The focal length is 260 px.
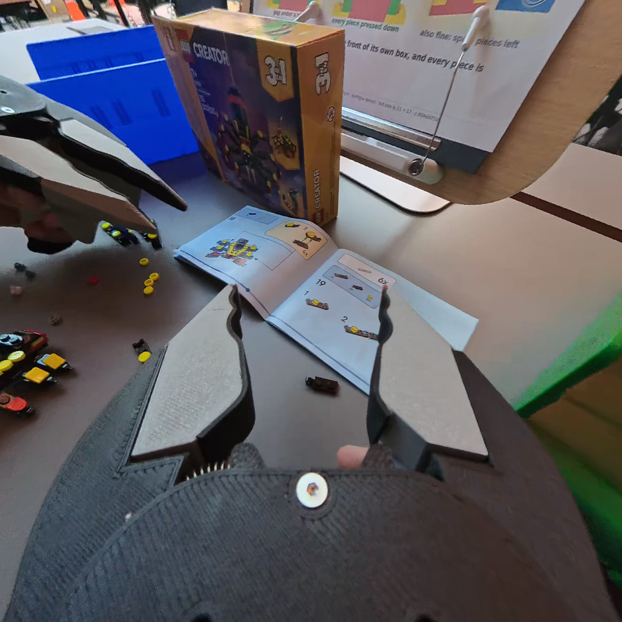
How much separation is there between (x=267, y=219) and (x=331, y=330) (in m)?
0.145

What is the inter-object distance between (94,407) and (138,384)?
0.150 metres

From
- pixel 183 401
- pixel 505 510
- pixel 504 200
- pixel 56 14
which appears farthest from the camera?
pixel 56 14

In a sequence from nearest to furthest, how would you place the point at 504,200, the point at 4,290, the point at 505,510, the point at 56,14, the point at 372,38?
the point at 505,510, the point at 372,38, the point at 4,290, the point at 504,200, the point at 56,14

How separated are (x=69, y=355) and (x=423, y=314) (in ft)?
0.919

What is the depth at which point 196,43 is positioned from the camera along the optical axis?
21.3 centimetres

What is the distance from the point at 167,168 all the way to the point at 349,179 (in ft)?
0.821

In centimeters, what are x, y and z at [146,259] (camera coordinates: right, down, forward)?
(-16.1, -5.0, 25.5)

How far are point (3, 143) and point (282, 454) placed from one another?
259 millimetres

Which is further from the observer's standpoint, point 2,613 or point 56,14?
point 56,14

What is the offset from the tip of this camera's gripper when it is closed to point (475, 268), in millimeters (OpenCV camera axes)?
(149, -24, 83)

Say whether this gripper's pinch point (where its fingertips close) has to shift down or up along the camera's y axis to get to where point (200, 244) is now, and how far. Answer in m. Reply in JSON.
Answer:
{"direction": "up", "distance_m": 0.053}

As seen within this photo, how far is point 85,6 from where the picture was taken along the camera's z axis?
3.930m

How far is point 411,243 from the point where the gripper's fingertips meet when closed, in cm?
15.3

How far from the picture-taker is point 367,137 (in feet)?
0.752

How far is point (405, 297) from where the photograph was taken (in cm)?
21.8

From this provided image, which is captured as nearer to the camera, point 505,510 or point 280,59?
point 505,510

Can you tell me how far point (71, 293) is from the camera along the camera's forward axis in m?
0.239

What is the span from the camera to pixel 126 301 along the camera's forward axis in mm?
231

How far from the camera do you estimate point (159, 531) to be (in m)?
0.044

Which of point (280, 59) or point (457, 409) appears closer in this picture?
point (457, 409)

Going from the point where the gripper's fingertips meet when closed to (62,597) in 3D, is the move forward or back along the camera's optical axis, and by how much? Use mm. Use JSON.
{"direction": "back", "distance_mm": 112}

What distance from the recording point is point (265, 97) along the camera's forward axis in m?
0.195

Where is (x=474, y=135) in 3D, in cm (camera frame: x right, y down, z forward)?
(11.8, -12.6, 18.8)

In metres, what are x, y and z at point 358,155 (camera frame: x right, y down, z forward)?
(0.041, -0.136, 0.227)

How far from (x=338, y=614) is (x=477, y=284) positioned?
0.244 meters

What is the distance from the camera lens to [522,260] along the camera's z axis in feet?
0.781
